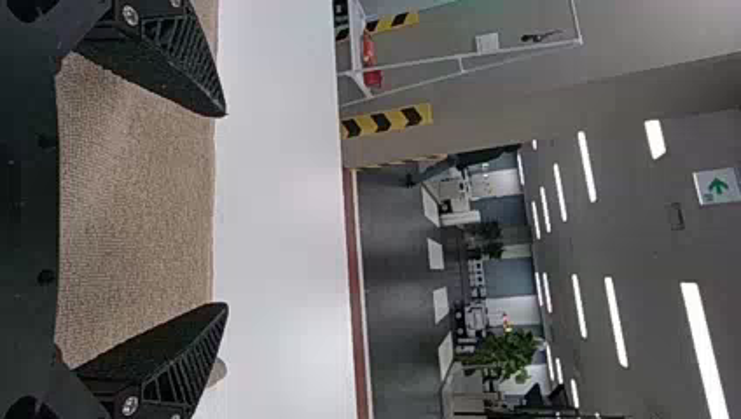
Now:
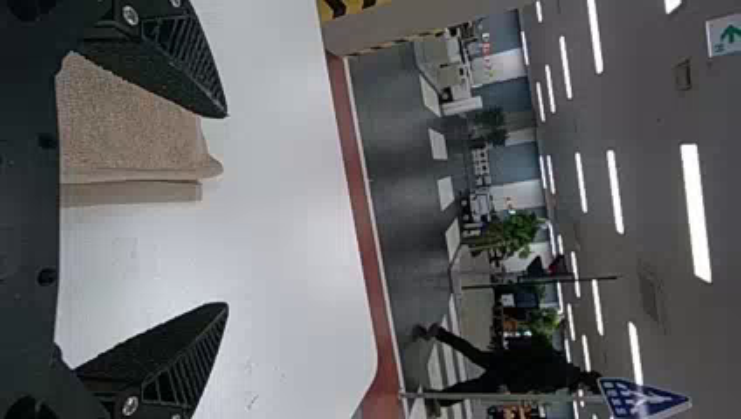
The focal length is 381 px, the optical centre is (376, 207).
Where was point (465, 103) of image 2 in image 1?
[464, 216]
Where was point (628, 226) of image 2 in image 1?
[632, 359]
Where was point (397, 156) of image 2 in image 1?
[395, 265]
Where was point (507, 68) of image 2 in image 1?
[504, 186]
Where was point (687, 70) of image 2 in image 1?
[679, 211]
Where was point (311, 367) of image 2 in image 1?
out of view
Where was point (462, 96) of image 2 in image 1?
[461, 209]
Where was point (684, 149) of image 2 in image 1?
[684, 287]
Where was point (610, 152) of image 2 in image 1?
[608, 279]
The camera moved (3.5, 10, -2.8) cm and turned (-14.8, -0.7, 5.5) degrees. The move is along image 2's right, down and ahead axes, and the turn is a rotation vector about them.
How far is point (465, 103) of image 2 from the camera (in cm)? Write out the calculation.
Same point in image 1: (464, 216)
Lens distortion: small
With the camera's turn undone = (464, 216) rotated by (14.8, 0.7, -5.5) degrees = (467, 107)
Shift in y = 107 − 103 = 4 px, too small to triangulate
Depth ≈ 881.2 cm
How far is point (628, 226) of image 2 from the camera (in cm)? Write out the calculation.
Same point in image 1: (632, 359)
Lens distortion: small
With the camera's turn undone = (632, 359) rotated by (14.8, 0.7, -5.5) degrees = (632, 231)
Shift in y = 231 − 226 = 5 px, too small to triangulate
Depth ≈ 539.9 cm
